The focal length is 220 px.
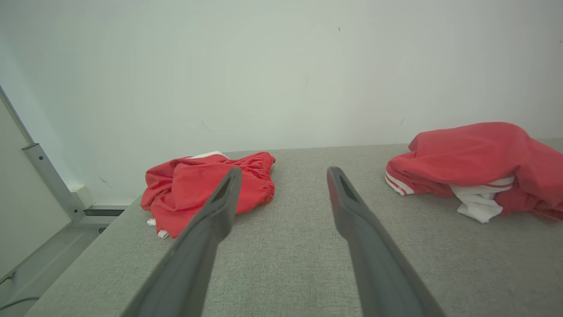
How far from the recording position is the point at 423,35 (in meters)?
0.511

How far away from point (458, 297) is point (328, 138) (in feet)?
1.678

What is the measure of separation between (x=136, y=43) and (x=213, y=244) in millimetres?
739

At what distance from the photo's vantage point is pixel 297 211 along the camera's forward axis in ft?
0.968

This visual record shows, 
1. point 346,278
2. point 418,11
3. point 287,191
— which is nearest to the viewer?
point 346,278

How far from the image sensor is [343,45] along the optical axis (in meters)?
0.537

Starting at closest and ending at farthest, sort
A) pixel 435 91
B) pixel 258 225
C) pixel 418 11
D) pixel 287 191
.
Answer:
pixel 258 225 < pixel 287 191 < pixel 418 11 < pixel 435 91

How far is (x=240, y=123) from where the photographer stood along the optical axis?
0.657 m

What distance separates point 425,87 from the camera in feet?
1.854

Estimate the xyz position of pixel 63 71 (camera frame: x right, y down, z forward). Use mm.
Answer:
(-692, -304, 633)

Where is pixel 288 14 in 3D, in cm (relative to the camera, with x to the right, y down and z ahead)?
(1.5, -37.9, 51.9)

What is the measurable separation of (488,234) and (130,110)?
885 millimetres

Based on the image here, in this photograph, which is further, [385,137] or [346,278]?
[385,137]

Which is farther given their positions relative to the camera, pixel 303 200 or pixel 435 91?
pixel 435 91

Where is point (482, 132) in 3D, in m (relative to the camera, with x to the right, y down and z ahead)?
(0.255, -0.045, 0.263)

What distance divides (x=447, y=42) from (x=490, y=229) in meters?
0.502

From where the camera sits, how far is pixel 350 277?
212 mm

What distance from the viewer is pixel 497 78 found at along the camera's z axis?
536 mm

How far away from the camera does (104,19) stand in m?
0.558

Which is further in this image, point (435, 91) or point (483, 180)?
point (435, 91)

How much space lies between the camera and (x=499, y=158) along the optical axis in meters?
0.224

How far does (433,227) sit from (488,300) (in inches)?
3.28

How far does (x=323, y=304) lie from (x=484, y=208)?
0.727 feet
